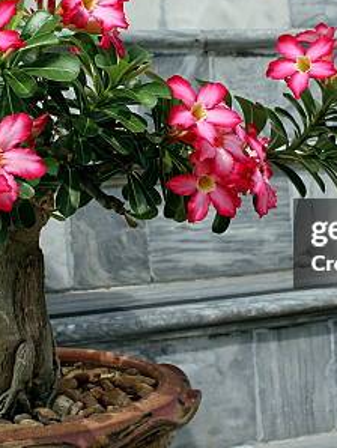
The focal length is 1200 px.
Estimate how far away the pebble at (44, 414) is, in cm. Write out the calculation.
Endpoints: (34, 415), (59, 415)
True size ≈ 2.3 cm
Apparent size = 59 − 34 = 25 px
Distance = focal length × true size ÷ apparent size = 1200 × 2.3 ÷ 25 = 110.4 cm
